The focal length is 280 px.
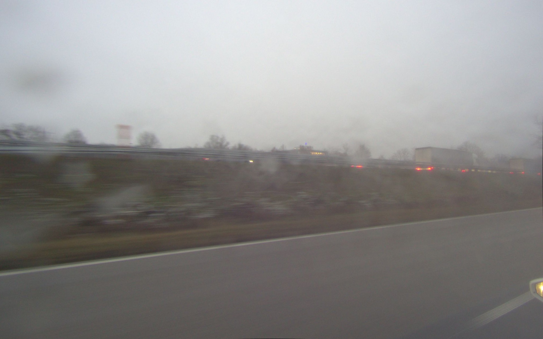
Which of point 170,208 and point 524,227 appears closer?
point 524,227

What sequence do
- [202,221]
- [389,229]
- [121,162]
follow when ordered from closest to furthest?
[389,229]
[202,221]
[121,162]

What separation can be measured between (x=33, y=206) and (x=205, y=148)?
9464 millimetres

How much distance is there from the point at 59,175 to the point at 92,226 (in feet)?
12.8

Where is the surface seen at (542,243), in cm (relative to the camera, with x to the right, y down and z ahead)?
(593, 152, 615)

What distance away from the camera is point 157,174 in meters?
15.5

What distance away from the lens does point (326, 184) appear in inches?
827

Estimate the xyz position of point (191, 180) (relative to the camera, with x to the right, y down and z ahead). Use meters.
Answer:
(-4.74, 0.50, 15.99)

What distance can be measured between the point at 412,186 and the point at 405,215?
18.9 m

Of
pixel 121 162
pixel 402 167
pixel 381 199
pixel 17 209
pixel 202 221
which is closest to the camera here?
pixel 202 221

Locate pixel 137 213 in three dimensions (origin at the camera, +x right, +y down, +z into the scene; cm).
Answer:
(-625, 187, 1282)

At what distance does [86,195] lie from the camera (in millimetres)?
12845

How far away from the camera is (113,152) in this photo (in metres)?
17.9

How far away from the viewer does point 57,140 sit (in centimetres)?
1621

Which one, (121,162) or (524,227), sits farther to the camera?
(121,162)

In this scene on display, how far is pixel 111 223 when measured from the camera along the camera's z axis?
9.91 m

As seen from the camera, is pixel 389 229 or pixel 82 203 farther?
pixel 82 203

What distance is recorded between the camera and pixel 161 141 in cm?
1731

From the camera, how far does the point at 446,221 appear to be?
900 cm

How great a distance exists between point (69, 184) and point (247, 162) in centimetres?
1019

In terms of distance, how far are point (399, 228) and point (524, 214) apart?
6.88 meters

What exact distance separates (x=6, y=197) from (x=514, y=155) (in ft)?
278

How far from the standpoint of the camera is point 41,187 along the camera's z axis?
1253 cm
